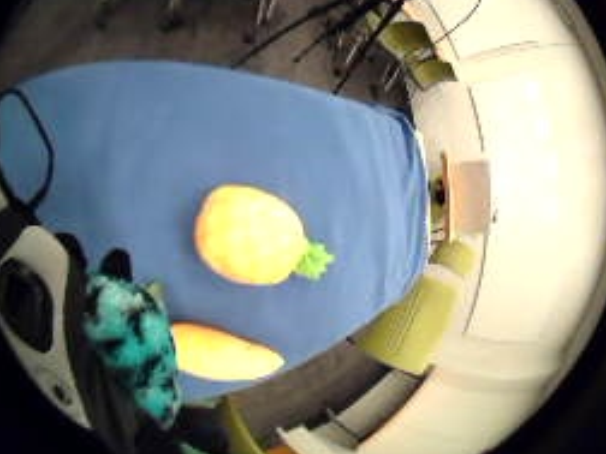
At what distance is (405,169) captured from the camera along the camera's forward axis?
1.383 feet

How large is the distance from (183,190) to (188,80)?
5.36 inches

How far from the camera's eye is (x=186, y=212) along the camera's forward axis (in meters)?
0.168

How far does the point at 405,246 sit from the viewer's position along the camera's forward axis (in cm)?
43.8

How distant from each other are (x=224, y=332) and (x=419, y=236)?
534 millimetres

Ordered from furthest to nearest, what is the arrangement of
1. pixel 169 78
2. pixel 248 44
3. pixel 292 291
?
1. pixel 248 44
2. pixel 292 291
3. pixel 169 78

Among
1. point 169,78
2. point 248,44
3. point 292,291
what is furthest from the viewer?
point 248,44

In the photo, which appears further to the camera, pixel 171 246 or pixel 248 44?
pixel 248 44

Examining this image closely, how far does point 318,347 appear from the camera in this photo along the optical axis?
0.974 feet

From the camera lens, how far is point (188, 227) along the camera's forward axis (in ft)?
0.561

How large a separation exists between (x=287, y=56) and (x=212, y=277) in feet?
5.321

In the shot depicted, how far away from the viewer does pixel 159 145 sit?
0.467ft

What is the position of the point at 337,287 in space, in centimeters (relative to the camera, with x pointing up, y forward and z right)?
(-10.5, 30.9, 6.1)

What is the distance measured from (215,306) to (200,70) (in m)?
0.290

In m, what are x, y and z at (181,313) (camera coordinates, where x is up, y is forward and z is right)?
(-0.103, 0.171, -0.135)

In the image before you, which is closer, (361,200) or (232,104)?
(232,104)

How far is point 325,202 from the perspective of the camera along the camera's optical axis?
0.899 feet

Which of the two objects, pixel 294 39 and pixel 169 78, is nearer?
pixel 169 78

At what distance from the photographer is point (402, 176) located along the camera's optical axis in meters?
0.413

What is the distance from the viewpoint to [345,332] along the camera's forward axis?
13.18 inches

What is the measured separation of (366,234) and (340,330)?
0.193 m

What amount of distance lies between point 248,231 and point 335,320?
0.879 feet

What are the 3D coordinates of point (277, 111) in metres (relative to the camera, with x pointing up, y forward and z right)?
(0.157, 0.215, -0.034)
